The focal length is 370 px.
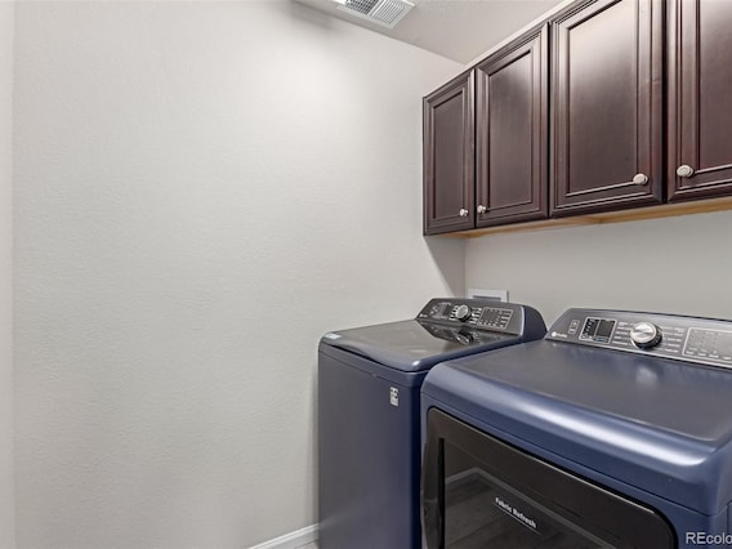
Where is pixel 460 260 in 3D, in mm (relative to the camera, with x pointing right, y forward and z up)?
(563, 2214, 81)

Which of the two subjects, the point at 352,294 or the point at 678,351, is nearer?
the point at 678,351

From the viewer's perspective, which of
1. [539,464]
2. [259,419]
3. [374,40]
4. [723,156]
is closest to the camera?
[539,464]

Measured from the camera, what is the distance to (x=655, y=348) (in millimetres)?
1064

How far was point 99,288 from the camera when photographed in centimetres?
129

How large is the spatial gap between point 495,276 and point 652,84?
1.12m

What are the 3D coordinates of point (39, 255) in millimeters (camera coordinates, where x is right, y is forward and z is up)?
(-1094, 1205, 63)

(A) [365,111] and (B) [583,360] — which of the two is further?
(A) [365,111]

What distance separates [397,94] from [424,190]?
52 cm

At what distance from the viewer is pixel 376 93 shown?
1.89 m

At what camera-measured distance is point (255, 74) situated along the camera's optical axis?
1.58 meters

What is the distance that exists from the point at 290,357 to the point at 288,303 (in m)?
0.25

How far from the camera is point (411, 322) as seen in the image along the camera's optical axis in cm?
181

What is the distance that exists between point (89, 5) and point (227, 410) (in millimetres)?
1584

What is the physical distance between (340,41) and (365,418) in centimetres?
171

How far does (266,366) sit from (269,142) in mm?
990

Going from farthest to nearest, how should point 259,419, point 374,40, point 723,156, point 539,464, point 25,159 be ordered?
point 374,40
point 259,419
point 25,159
point 723,156
point 539,464

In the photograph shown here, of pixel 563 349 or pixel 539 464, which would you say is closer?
pixel 539 464

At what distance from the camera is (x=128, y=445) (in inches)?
53.1

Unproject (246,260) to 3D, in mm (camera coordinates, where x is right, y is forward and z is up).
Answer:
(-513, 1568, 58)

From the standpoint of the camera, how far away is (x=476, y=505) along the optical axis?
2.90 ft

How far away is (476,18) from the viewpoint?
5.86ft

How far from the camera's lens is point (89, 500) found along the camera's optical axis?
128cm
